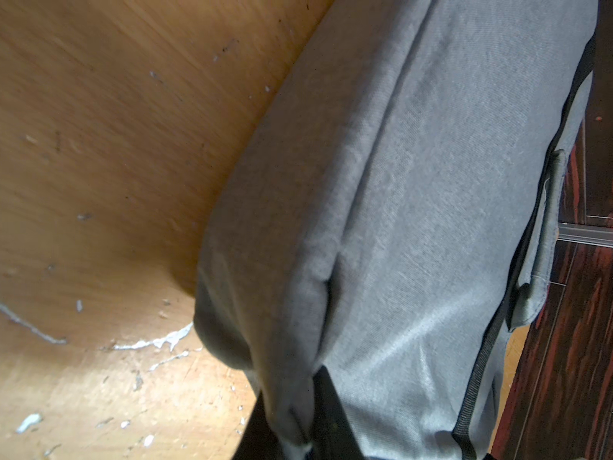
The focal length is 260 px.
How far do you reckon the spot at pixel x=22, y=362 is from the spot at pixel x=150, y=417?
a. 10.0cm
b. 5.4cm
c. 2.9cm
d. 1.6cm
b
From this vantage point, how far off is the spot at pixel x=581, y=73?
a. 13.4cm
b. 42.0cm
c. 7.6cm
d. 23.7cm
d
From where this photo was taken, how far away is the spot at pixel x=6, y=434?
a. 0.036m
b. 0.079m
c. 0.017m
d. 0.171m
b
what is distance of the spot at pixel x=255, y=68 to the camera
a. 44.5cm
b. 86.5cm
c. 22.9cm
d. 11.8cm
d
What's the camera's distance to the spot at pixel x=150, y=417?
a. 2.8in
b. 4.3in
b
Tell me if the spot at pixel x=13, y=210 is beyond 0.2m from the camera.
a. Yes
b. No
b
